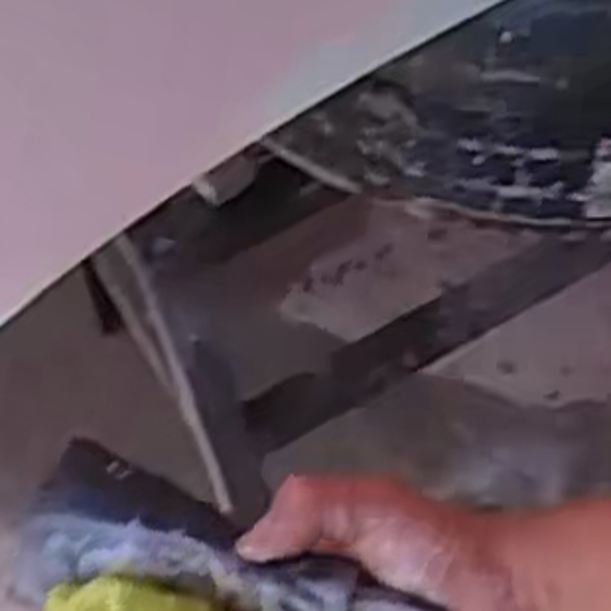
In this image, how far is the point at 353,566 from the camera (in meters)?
0.481

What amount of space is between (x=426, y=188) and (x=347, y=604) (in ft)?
1.497

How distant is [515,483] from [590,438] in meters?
0.104

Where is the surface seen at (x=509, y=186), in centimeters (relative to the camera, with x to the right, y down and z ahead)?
(13.4, -7.8, 84.7)

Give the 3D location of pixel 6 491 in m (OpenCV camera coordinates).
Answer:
(-0.386, 0.241, 1.767)

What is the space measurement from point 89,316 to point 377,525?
1173 millimetres

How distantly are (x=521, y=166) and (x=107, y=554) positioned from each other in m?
0.453

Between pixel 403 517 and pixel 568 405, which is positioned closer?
pixel 403 517

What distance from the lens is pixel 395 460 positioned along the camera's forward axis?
148.4 cm

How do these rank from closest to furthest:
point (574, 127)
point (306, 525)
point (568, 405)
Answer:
point (306, 525) → point (574, 127) → point (568, 405)

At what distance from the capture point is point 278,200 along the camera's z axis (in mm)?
1024

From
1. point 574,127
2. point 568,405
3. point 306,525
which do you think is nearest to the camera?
point 306,525

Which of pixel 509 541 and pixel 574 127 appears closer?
pixel 509 541

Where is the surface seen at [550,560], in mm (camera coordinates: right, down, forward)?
(90, 93, 478)

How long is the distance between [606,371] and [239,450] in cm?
59.4

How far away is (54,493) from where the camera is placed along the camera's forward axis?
0.470 m

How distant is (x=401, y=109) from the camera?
81.7cm

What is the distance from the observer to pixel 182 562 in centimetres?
46.6

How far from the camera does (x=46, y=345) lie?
164.2 cm

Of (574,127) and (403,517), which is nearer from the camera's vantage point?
(403,517)

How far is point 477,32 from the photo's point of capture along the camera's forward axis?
0.773m

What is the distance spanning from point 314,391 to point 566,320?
1.564ft

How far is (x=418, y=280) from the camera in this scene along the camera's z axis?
170.9 centimetres
